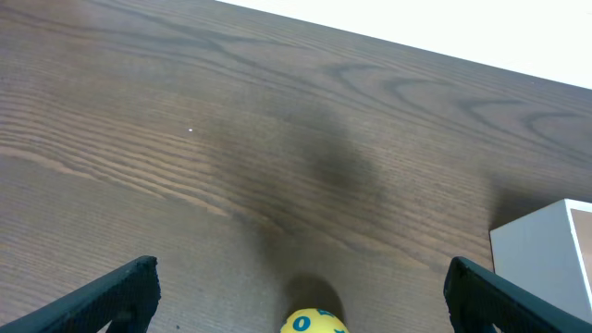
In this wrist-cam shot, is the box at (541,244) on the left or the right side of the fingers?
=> right
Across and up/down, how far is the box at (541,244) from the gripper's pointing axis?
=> right 0.223 m / down 0.112 m
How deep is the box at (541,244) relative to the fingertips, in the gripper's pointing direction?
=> 0.144 m
